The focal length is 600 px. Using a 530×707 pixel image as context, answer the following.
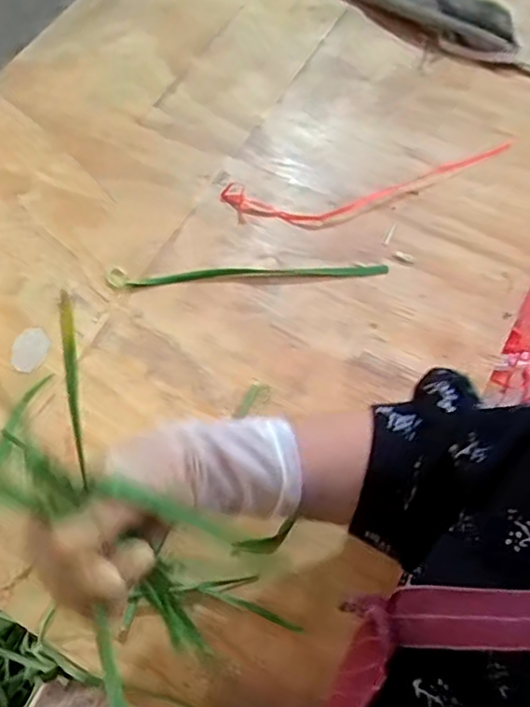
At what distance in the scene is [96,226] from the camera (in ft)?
1.91

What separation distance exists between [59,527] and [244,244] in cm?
39.7

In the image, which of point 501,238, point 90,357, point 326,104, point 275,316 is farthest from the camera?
point 326,104

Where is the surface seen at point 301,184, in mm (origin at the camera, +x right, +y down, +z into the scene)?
(32, -171, 643)

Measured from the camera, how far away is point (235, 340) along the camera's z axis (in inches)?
21.19

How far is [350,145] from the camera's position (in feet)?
2.24

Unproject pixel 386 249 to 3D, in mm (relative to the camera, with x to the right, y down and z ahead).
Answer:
(110, -98, 612)

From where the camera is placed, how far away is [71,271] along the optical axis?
0.56 metres

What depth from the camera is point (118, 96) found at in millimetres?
677

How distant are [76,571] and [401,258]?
0.45 meters

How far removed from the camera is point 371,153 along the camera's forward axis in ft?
2.24

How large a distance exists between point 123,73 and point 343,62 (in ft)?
0.86

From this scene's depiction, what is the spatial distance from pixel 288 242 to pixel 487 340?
20.0 centimetres

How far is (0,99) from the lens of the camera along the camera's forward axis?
26.04 inches

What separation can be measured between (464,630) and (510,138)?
0.61 metres

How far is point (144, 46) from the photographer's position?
0.72m

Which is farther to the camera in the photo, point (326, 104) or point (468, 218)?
point (326, 104)

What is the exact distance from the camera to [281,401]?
51.4 cm

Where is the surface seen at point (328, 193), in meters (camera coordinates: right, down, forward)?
(0.058, -0.161, 0.641)

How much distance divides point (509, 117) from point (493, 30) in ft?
0.44

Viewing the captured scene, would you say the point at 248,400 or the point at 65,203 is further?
the point at 65,203

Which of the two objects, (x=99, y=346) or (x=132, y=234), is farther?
(x=132, y=234)

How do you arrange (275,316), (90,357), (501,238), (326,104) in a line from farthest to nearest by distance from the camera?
(326,104), (501,238), (275,316), (90,357)
